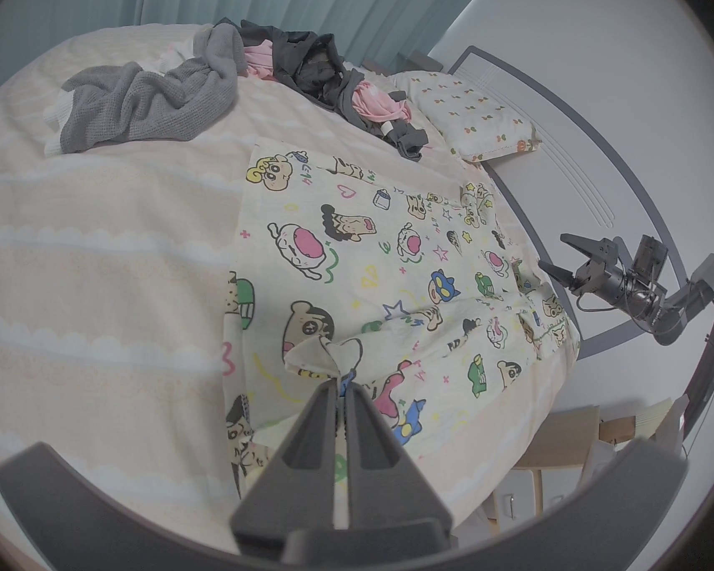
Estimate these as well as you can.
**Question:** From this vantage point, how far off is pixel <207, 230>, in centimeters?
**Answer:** Somewhere near 13.7 centimeters.

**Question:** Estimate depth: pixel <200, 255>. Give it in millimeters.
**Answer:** It's roughly 128 millimeters from the lens.

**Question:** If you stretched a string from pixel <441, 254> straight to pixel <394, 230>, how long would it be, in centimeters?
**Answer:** Estimated: 7.9 centimeters.

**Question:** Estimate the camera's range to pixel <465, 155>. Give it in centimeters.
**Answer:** Its depth is about 61.3 centimeters.

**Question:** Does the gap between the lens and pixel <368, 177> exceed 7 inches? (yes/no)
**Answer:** Yes.

